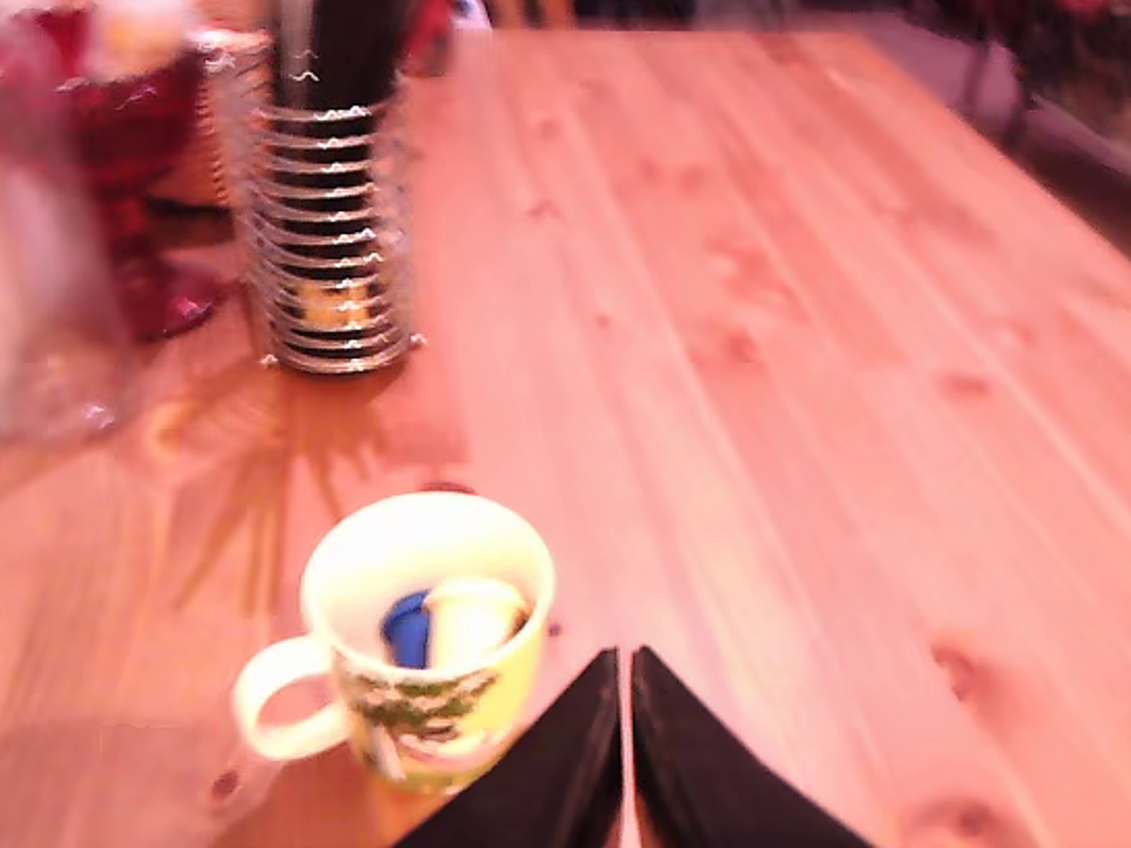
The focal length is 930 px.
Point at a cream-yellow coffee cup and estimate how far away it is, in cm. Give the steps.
Pixel: (434, 730)
Endpoints: (368, 761), (428, 491)
Size in pixels = √((428 - 368)² + (761 - 491)²) = 277 px
Physical size ≈ 9.7 cm
Distance from the camera = focal length · physical size / size in pixels = 930 · 9.7 / 277 = 32.6 cm
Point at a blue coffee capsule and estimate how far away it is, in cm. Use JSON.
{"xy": [405, 629], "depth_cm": 34.7}
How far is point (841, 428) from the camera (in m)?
0.527
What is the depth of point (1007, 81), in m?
2.758
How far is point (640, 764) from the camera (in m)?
0.104
